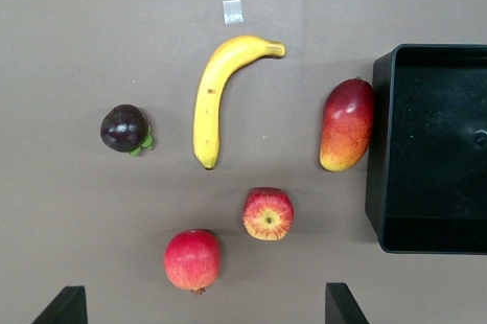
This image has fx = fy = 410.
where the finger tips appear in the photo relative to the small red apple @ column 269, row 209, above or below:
below
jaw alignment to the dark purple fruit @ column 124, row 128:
left by 12.7 cm and up by 4.7 cm
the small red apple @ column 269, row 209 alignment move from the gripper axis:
right by 5.4 cm and down by 5.6 cm
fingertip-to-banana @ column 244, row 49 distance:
39.0 cm
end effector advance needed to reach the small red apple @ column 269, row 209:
34.5 cm
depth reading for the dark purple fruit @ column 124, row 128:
50.7 cm
